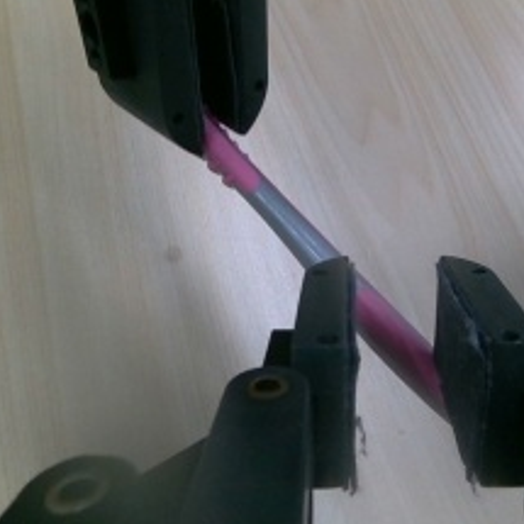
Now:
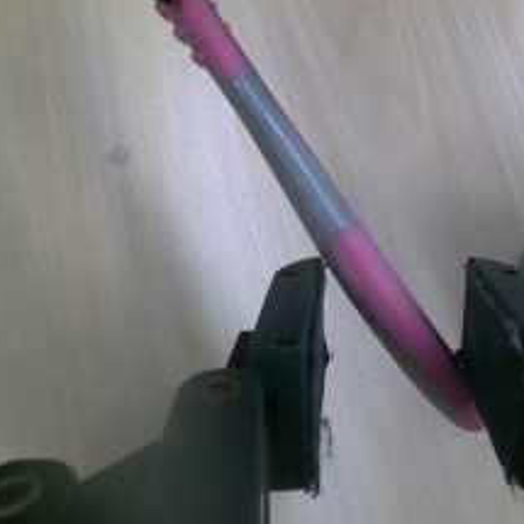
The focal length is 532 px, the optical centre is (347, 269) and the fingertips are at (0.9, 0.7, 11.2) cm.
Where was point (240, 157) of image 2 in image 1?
[276, 245]
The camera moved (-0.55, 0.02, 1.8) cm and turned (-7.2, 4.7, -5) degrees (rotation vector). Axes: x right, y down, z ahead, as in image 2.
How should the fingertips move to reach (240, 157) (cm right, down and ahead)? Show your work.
Same point in image 1: (276, 245)
Lens distortion: small, but there's too little parallax to triangulate reliably
Depth: about 17.7 cm
Right of the camera = (x - centre x) * depth / focal length = (240 - 347) * 17.7 / 532 = -3.6 cm
Down from the camera = (y - centre y) * depth / focal length = (157 - 269) * 17.7 / 532 = -3.7 cm
Offset = (right, down, depth) - fingertips = (-3.6, -3.7, 17.7) - (0.9, 0.7, 11.2) = (-4.5, -4.4, 6.5) cm
Between the fingers? no
